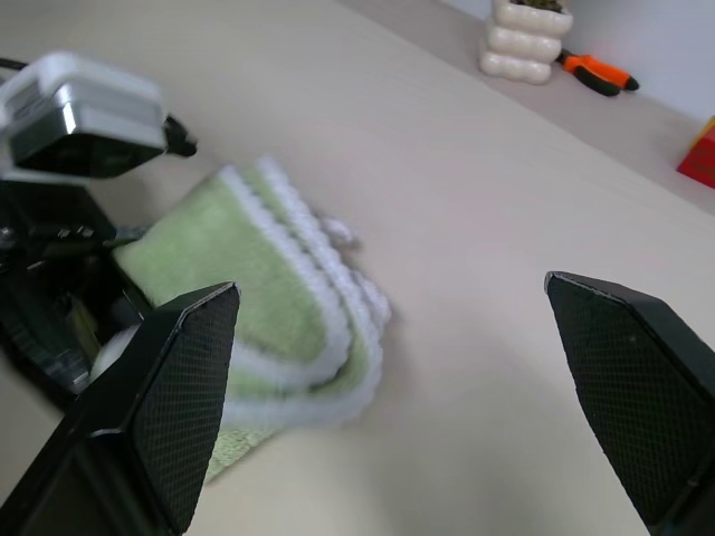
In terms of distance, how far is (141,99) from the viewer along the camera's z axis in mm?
168

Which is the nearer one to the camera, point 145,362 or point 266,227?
point 145,362

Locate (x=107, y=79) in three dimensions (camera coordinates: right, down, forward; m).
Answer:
(-0.088, -0.068, 0.157)

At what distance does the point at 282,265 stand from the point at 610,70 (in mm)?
543

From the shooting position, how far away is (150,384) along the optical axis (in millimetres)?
61

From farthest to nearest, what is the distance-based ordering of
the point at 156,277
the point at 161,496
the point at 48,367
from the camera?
the point at 156,277 → the point at 48,367 → the point at 161,496

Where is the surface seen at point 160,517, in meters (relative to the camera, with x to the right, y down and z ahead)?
(-0.027, 0.036, 0.062)

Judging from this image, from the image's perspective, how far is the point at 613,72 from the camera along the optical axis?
540 mm

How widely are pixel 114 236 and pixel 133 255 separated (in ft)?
0.047

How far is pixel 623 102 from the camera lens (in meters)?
0.541

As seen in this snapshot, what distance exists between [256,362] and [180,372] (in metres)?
0.126

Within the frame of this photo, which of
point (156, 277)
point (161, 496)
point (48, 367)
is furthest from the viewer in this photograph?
point (156, 277)

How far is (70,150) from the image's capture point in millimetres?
155

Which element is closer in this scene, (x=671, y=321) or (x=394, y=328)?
(x=671, y=321)

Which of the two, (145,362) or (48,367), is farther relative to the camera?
(48,367)

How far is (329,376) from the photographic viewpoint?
0.639ft

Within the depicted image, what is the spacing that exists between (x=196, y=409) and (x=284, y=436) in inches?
5.18

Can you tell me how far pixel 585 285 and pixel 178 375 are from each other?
77 millimetres

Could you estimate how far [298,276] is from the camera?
207mm

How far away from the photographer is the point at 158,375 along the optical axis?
63 mm

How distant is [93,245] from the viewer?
0.603 ft

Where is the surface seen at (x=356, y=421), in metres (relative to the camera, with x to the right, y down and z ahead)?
(0.002, 0.070, 0.203)

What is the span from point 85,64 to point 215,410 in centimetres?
13.5
